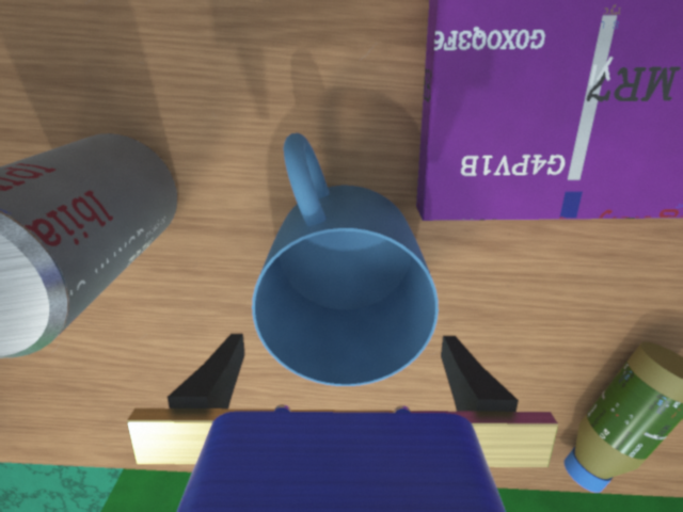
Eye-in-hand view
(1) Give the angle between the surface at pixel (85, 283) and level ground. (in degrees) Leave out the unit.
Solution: 90
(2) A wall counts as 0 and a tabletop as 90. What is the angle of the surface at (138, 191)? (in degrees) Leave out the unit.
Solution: 0
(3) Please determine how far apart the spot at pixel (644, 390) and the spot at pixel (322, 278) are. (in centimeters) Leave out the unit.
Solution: 22.1
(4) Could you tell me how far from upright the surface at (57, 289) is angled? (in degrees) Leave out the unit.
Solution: 45
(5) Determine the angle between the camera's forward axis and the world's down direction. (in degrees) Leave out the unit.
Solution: 25
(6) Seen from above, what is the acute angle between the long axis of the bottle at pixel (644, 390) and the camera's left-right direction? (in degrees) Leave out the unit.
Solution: 72
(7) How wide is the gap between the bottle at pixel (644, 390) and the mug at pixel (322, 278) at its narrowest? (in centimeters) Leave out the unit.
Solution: 16.4
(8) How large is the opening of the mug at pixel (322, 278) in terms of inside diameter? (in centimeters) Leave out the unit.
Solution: 8.7
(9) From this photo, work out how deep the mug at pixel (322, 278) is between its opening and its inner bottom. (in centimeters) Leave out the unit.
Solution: 7.1
